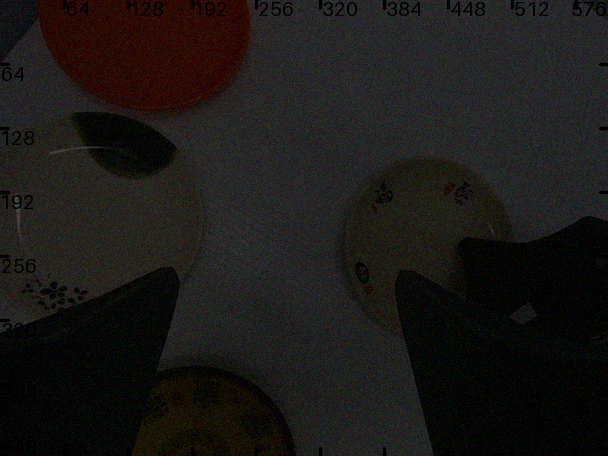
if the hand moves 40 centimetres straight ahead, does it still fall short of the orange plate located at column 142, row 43 no
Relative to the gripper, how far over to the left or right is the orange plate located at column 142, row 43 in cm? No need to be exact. 12 to the left
